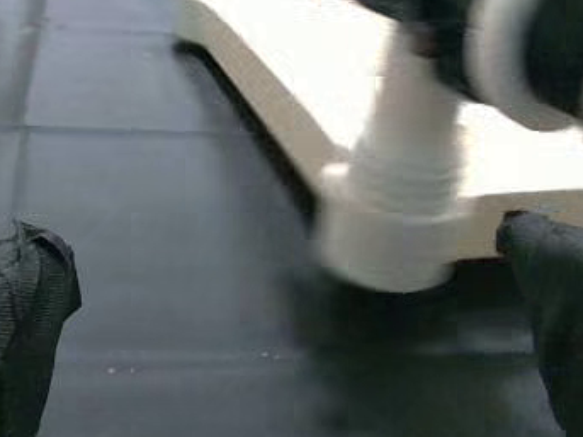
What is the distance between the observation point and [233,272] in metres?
0.289

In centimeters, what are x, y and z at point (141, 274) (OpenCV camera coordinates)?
(-6.0, 2.3, 27.7)

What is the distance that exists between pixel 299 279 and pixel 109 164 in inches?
4.93

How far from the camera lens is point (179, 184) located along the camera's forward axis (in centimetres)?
34.5

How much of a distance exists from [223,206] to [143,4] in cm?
34.6

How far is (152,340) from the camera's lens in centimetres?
24.5

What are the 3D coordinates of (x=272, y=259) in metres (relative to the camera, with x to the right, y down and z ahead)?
(-0.008, 0.018, 0.302)

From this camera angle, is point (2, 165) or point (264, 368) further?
point (2, 165)

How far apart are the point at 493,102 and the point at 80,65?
35.4 cm

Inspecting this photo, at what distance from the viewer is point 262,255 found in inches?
11.90

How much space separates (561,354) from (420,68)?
11.9 centimetres

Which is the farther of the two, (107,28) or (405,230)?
(107,28)

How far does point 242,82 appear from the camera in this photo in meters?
0.434

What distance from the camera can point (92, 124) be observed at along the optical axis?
38.7 cm

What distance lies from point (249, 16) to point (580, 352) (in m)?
0.433

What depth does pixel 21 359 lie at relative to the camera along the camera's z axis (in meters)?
0.079

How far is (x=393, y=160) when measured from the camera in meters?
0.211

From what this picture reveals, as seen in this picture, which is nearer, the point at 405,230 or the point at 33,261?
the point at 33,261

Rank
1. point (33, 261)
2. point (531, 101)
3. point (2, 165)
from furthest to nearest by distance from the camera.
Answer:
1. point (2, 165)
2. point (531, 101)
3. point (33, 261)

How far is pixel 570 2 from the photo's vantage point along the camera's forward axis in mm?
154

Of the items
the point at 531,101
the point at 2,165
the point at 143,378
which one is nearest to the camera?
the point at 531,101

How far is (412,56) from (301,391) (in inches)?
4.57

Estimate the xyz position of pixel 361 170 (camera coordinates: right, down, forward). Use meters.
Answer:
(0.021, -0.015, 0.217)
